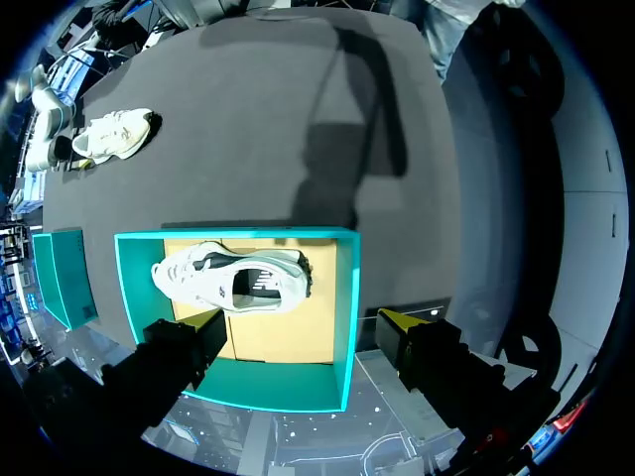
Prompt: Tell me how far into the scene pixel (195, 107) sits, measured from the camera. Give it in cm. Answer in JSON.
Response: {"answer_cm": 34.1}

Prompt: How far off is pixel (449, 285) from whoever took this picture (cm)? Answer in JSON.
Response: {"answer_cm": 38.9}

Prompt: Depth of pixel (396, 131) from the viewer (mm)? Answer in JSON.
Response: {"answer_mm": 355}

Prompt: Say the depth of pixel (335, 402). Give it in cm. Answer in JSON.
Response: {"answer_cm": 27.8}

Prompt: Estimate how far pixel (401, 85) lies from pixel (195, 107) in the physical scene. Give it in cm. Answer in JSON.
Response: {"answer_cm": 45.2}

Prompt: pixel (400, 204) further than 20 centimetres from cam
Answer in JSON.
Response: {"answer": true}

